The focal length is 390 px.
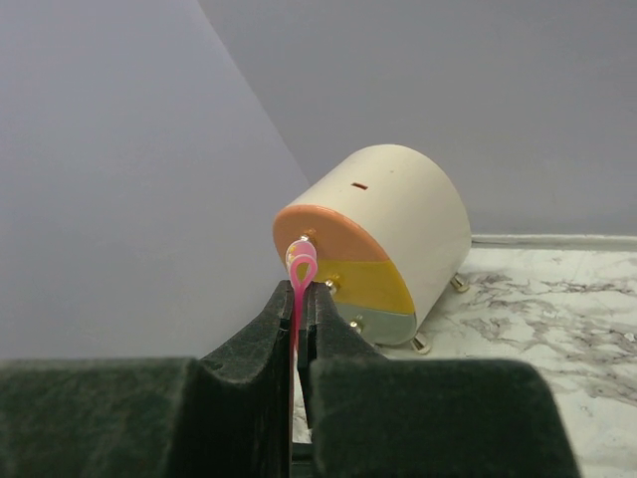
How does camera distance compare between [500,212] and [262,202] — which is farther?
[262,202]

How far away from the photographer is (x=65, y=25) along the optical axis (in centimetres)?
62.8

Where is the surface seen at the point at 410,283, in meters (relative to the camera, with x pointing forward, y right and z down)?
(0.456, 0.105, 0.049)

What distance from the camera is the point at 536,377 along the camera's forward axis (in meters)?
0.035

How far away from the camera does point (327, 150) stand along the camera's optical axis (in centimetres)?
82.9

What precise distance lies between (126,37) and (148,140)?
18.2 centimetres

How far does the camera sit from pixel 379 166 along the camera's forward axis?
1.669 feet

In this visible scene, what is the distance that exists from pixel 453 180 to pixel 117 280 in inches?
23.86

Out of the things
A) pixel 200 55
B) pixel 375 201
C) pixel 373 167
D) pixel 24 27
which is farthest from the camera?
pixel 200 55

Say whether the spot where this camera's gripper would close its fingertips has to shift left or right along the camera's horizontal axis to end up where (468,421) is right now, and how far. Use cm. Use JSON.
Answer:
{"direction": "right", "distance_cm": 1.9}

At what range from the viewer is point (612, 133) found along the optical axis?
1.563ft

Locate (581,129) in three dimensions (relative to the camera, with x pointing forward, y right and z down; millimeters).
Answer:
(496, 335, -142)

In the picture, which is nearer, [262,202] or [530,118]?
[530,118]

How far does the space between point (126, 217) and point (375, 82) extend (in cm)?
48.8

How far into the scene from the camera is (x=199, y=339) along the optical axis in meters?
0.770

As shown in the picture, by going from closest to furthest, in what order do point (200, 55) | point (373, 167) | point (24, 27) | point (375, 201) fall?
point (375, 201)
point (373, 167)
point (24, 27)
point (200, 55)

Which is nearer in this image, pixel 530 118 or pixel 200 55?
pixel 530 118

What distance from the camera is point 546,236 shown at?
0.607 meters

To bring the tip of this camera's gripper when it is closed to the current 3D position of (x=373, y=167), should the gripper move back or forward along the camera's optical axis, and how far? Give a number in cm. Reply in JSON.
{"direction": "forward", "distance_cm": 36.2}

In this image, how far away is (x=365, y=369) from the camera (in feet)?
0.114

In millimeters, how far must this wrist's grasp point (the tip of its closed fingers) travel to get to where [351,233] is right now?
301

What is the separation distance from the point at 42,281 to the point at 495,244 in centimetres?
73.7

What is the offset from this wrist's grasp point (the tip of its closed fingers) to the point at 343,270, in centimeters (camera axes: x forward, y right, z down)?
(35.2, 3.7, 1.9)

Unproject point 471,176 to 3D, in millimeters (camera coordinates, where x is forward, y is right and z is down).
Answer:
(647, 250, -106)

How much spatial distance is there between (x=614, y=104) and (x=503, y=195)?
0.662 ft

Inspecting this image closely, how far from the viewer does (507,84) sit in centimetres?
51.8

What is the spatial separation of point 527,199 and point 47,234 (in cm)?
75.8
